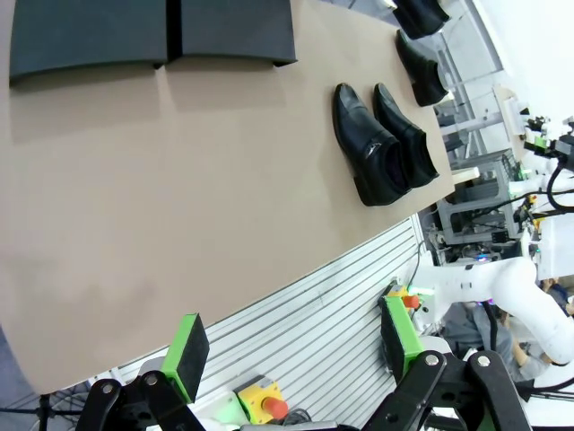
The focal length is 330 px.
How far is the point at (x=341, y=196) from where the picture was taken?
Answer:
25.1 inches
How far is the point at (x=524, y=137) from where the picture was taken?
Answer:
84.1 inches
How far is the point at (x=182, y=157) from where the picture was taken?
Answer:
17.5 inches
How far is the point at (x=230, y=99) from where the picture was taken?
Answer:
19.9 inches
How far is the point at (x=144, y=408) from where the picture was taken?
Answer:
3.6 inches
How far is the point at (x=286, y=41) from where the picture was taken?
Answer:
19.8 inches
